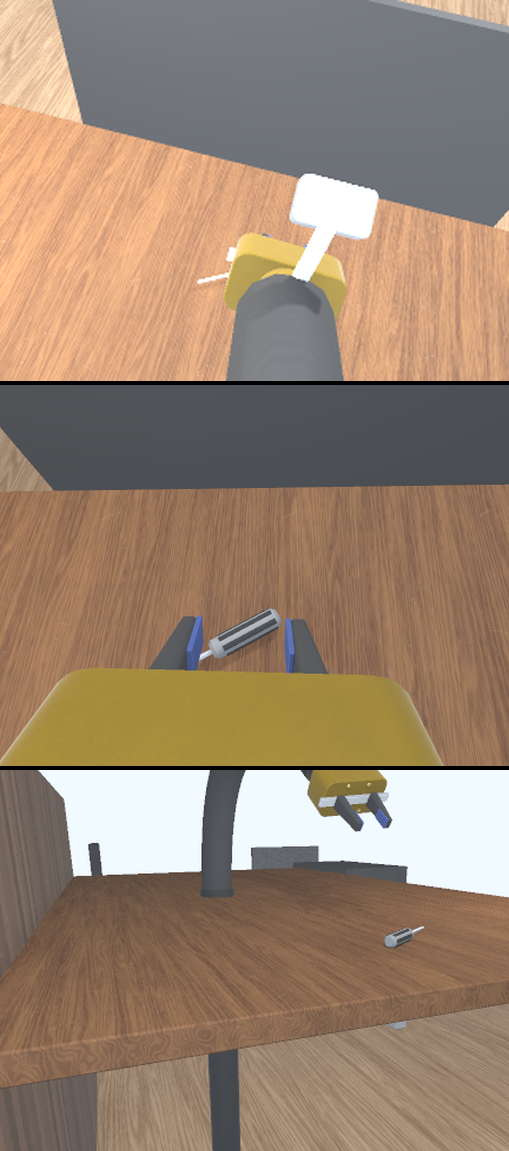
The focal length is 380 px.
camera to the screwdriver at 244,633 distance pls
12.9in.
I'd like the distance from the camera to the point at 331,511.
15.7in.
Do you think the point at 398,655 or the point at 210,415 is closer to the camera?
The point at 398,655.
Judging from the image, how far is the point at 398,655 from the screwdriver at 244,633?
5.3in.
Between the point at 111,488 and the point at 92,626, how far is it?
26.4in.
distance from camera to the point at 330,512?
15.7in.
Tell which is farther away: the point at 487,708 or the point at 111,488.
The point at 111,488.
